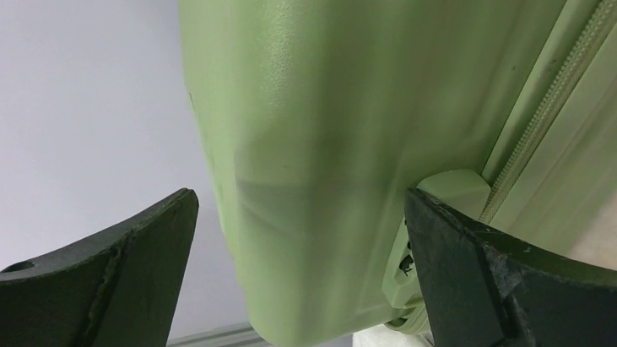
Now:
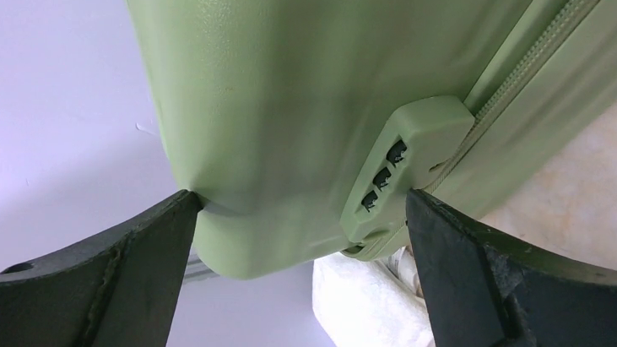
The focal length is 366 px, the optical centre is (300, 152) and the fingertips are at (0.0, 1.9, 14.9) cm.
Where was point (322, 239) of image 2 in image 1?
[366, 307]
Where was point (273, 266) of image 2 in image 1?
[320, 336]
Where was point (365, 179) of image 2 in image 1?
[400, 244]
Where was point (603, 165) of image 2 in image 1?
[615, 233]
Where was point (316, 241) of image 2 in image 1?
[360, 309]
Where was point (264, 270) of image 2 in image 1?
[312, 340]
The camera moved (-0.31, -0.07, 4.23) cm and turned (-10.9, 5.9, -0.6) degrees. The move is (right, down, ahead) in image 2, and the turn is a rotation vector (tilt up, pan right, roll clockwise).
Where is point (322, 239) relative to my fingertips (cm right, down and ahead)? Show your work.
Match in image 1: (366, 307)
Lens distortion: too large to triangulate
Depth ≈ 19.5 cm
Right of the camera = (x - centre x) · depth / focal length = (322 - 300) · 19.5 / 366 = 1.2 cm
Down from the camera = (y - centre y) · depth / focal length = (239 - 152) · 19.5 / 366 = 4.6 cm
Offset = (right, down, depth) - fingertips = (1.2, 4.6, 19.5) - (0.0, 1.9, 14.9) = (1.2, 2.7, 4.6) cm
Between the fingers? no
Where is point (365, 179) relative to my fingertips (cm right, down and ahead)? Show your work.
Match in image 1: (400, 244)
Lens distortion: small
Corrected for the turn = (400, 244) rotated by (10.9, -5.9, 0.6) degrees = (358, 172)
Parallax in x = 358 - 365 = -7 px, too small to triangulate
Depth ≈ 15.1 cm
Right of the camera = (x - centre x) · depth / focal length = (365 - 300) · 15.1 / 366 = 2.7 cm
Down from the camera = (y - centre y) · depth / focal length = (179 - 152) · 15.1 / 366 = 1.1 cm
Offset = (right, down, depth) - fingertips = (2.7, 1.1, 15.1) - (0.0, 1.9, 14.9) = (2.7, -0.8, 0.2) cm
Between the fingers? maybe
